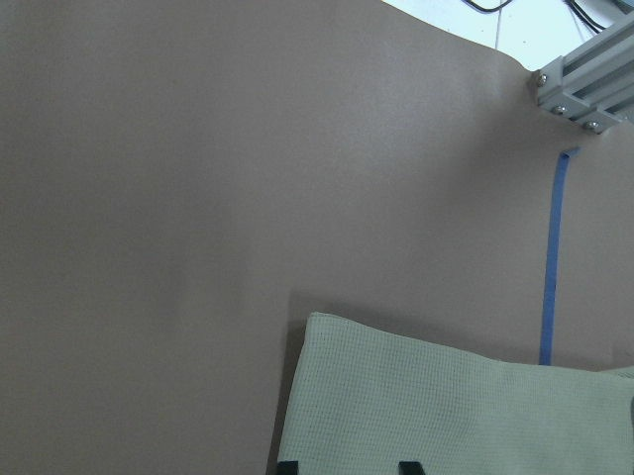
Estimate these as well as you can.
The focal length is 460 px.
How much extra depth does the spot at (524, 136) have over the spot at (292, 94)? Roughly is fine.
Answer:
6 centimetres.
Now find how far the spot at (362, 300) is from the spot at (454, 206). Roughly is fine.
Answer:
10 centimetres.
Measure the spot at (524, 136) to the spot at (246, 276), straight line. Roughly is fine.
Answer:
24 centimetres.
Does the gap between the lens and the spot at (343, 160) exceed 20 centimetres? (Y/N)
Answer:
Y.
